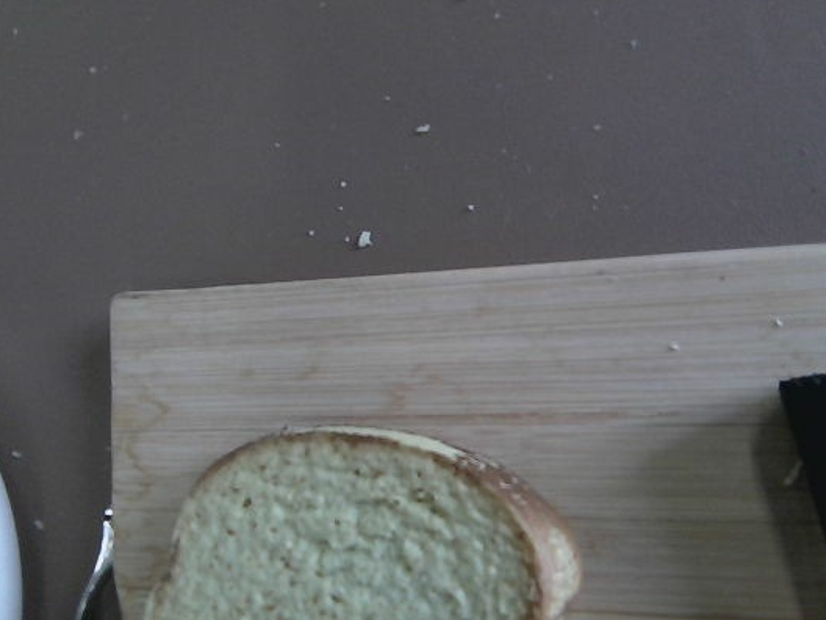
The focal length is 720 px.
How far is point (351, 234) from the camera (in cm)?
21.8
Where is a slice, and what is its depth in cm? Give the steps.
Pixel: (365, 575)
Edges: (165, 578), (579, 578)
Apparent span = 579 - 165 = 414 px
True span ≈ 9.5 cm
Distance = focal length × true span / apparent span = 720 × 9.5 / 414 = 16.5 cm
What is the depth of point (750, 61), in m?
0.193
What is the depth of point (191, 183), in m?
0.232
